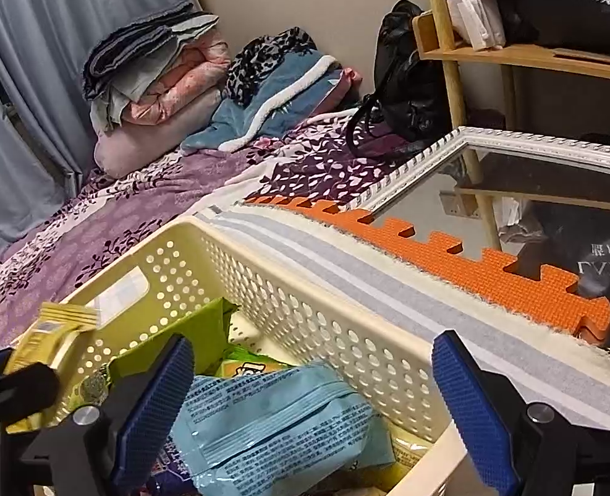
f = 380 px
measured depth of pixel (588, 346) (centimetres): 18.0
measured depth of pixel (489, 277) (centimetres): 28.3
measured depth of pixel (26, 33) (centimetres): 106.6
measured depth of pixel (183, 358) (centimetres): 10.6
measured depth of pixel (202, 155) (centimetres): 117.0
